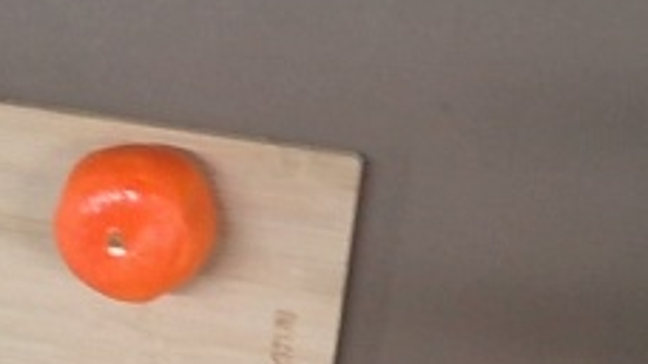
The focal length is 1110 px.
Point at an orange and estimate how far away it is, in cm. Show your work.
Position in the image: (140, 209)
Edge pixels: (55, 223), (217, 223)
Span in the image = 217 − 55 = 162 px
Physical span ≈ 7.5 cm
Distance from the camera = focal length × physical span / span in the image = 1110 × 7.5 / 162 = 51.4 cm
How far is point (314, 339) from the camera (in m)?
0.57
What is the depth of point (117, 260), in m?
0.51
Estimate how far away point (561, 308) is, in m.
0.56
